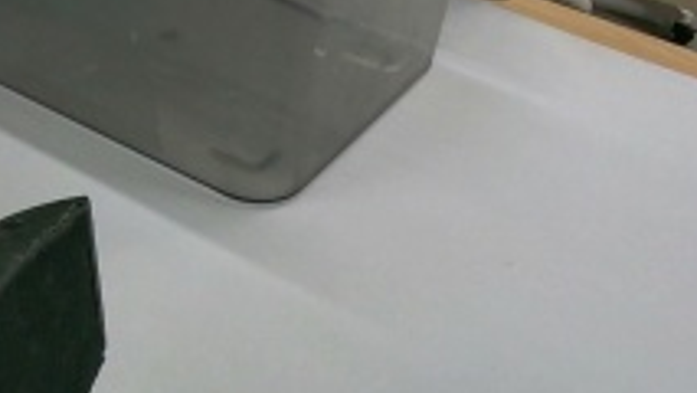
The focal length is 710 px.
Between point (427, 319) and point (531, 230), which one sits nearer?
point (427, 319)

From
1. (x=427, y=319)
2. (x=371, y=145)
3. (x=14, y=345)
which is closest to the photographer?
(x=14, y=345)

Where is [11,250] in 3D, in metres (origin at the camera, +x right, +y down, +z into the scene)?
(-0.037, 0.006, 0.077)

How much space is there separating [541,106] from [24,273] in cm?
31.1

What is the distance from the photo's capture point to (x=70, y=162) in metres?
0.263

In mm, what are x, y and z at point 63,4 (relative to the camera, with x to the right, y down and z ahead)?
(-100, -68, 248)

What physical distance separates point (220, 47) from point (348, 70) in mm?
51

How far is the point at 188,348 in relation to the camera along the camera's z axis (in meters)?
0.207

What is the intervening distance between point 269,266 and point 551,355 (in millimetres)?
95

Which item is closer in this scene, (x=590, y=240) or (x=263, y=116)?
(x=263, y=116)

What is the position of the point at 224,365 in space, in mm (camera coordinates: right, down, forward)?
(-36, 48, 204)

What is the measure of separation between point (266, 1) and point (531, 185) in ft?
0.478

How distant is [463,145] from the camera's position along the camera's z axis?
313 millimetres

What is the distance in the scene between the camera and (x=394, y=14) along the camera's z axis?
0.275 meters

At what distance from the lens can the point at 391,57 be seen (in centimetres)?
29.3

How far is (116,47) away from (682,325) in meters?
0.220

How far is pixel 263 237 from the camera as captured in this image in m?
0.249

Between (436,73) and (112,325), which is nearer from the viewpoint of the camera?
(112,325)

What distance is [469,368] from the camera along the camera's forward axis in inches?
8.58

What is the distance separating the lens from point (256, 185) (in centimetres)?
25.4

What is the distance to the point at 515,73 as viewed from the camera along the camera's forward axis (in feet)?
1.230

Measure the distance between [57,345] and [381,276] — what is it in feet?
0.547

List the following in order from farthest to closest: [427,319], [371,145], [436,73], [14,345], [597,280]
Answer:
1. [436,73]
2. [371,145]
3. [597,280]
4. [427,319]
5. [14,345]
